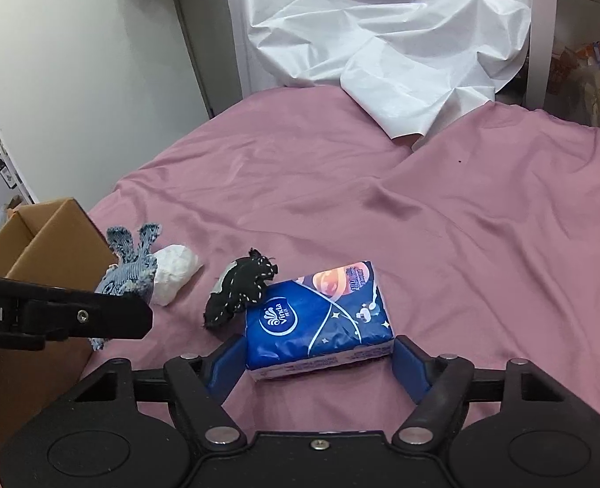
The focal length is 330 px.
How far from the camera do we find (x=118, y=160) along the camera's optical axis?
1.258 metres

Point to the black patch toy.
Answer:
(239,293)

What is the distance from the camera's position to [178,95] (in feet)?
4.566

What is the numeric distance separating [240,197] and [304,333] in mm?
204

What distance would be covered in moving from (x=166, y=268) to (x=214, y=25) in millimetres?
1379

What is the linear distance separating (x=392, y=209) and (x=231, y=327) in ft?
0.477

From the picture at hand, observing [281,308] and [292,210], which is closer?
[281,308]

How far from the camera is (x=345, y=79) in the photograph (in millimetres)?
471

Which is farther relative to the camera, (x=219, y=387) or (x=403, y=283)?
(x=403, y=283)

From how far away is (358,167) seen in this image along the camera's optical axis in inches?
12.07

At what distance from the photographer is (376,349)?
0.132m

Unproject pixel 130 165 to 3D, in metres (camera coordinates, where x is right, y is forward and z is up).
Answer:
(-0.763, 1.315, 0.356)

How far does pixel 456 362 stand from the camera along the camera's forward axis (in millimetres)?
86

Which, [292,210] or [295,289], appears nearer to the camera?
[295,289]

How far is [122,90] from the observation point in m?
1.158

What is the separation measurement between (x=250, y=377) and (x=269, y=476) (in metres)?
0.129

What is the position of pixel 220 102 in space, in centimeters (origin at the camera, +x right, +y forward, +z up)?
(-39.4, 148.1, 69.2)

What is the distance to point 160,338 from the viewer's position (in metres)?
0.208

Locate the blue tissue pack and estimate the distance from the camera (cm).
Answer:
(317, 319), 13.9 cm
